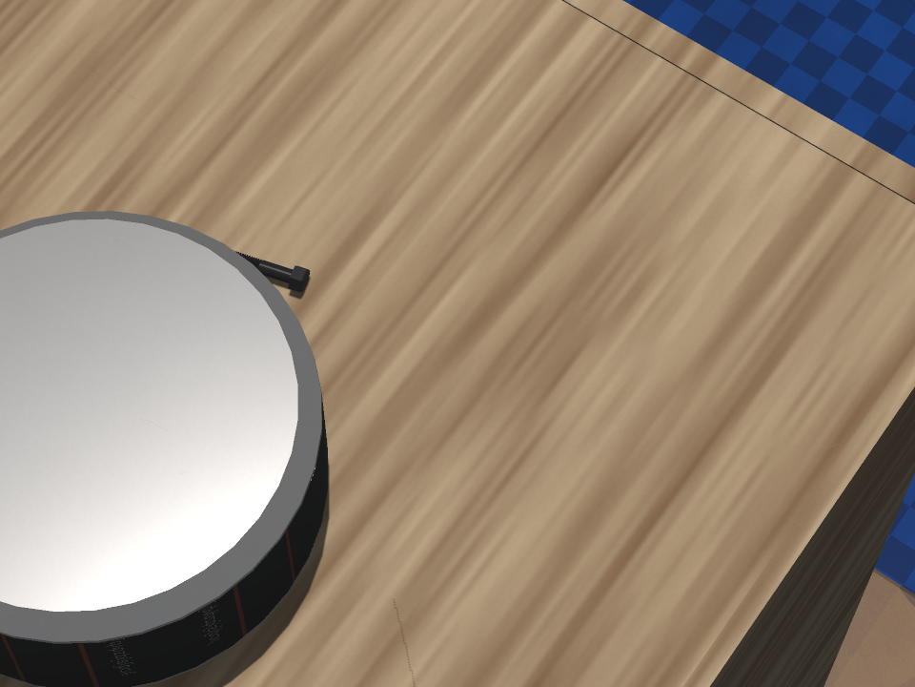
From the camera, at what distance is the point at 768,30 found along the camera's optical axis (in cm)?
179.7

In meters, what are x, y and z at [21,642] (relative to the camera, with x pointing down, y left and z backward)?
(0.052, 0.075, -0.425)

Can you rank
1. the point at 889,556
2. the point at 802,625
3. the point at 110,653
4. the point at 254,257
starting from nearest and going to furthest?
the point at 110,653 → the point at 254,257 → the point at 802,625 → the point at 889,556

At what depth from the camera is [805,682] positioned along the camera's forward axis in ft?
2.18

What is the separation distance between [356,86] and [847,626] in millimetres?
257

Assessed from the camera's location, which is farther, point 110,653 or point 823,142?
point 823,142

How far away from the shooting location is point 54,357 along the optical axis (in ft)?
1.45

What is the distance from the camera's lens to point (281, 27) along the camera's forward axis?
51.6 centimetres

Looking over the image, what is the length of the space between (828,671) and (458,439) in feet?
0.92

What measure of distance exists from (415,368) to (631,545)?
0.181 feet

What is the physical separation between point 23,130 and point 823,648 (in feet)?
0.88

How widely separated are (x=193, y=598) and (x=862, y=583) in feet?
0.88

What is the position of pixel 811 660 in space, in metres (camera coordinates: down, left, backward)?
(0.082, -0.092, -0.639)

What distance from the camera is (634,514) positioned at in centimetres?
46.7

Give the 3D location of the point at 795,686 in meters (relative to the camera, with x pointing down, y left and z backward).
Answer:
(0.089, -0.088, -0.638)

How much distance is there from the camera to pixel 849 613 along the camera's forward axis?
66.5 centimetres

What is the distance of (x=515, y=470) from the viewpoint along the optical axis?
1.545 ft

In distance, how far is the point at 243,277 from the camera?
1.476 feet

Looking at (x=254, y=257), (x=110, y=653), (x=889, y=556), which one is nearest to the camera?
(x=110, y=653)

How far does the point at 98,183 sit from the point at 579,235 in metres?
0.10

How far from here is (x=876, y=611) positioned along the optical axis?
0.80 m

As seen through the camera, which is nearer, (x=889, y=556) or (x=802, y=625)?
(x=802, y=625)

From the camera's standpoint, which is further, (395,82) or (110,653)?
(395,82)
